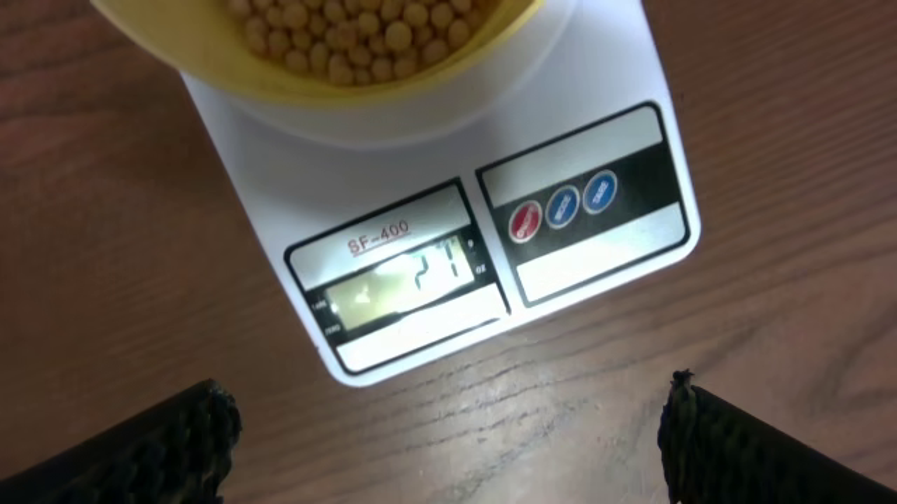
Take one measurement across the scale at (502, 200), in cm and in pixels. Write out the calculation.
True size ≈ 15.1 cm
Edges: (258, 236), (672, 105)
Size in pixels = √((672 - 258)² + (236 - 105)²) = 434 px
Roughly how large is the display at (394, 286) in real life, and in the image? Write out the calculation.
True size ≈ 5.2 cm
Edges: (333, 312), (465, 258)
Size in pixels = √((465 - 333)² + (312 - 258)²) = 143 px
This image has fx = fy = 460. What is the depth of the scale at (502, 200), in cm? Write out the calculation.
Depth = focal length · true size / size in pixels = 460 · 15.1 / 434 = 16.0 cm
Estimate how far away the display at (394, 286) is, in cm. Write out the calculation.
Depth = focal length · true size / size in pixels = 460 · 5.2 / 143 = 16.7 cm
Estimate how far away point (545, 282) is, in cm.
17.0
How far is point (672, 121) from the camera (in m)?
0.16
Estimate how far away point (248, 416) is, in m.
0.19
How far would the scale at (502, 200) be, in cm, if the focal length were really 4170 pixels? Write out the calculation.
Depth = focal length · true size / size in pixels = 4170 · 15.1 / 434 = 145.1 cm
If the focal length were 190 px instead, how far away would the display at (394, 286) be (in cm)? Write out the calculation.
Depth = focal length · true size / size in pixels = 190 · 5.2 / 143 = 6.9 cm
